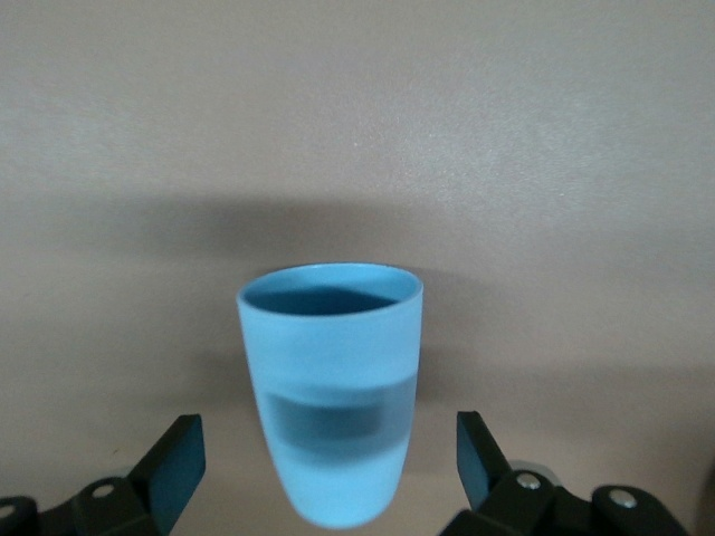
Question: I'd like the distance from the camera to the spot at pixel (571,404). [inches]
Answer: 8.8 in.

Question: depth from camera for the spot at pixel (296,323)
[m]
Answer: 0.161 m.

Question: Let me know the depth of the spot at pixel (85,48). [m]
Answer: 0.204 m.

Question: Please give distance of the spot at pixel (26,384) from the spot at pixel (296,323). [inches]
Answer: 7.2 in.

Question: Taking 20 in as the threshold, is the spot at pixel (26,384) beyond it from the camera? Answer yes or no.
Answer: No.

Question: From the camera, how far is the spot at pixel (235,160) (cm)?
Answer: 20.9 cm.

